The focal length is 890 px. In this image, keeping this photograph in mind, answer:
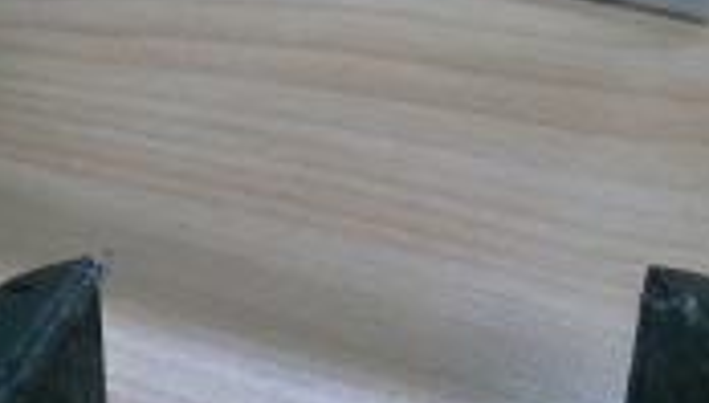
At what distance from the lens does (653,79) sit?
0.545ft

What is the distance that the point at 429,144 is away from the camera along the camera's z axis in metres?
0.15

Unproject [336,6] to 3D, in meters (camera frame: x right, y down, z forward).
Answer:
(-0.004, -0.037, 0.175)

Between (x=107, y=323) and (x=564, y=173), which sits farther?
(x=564, y=173)

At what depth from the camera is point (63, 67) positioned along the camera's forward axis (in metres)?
0.16

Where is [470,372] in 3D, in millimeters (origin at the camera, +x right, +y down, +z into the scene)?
(17, 25, 130)

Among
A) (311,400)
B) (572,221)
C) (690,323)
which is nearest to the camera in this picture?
(690,323)

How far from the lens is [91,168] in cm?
15.0

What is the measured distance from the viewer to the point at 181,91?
0.16 meters

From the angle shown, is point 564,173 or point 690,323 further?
point 564,173

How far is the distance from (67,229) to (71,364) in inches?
2.47

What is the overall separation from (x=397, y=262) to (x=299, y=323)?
0.062 feet

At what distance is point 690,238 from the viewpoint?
146 millimetres

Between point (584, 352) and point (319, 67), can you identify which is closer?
point (584, 352)

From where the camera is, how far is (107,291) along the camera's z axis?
0.445 ft

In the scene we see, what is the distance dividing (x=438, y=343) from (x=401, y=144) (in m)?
0.04

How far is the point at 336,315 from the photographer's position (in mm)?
135

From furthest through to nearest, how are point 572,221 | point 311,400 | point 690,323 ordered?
point 572,221
point 311,400
point 690,323

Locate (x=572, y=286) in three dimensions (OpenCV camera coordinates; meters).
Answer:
(0.033, 0.013, 0.139)

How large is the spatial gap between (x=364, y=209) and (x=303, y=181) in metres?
0.01

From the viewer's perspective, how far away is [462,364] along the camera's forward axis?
130 mm

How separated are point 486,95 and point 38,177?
80mm

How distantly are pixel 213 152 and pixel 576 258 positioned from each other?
62 mm
